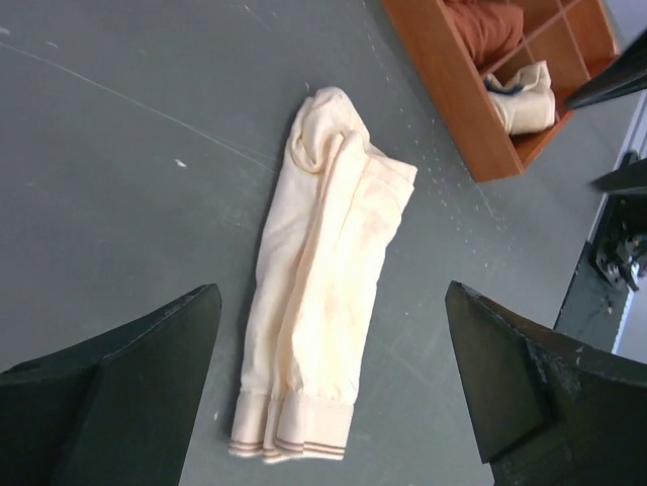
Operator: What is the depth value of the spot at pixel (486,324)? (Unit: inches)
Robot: about 4.3 inches
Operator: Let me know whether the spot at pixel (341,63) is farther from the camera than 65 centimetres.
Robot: no
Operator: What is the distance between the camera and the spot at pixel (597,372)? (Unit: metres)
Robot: about 0.067 metres
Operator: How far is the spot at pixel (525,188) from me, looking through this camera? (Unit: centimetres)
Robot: about 42.9 centimetres
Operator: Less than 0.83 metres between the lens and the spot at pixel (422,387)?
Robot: yes
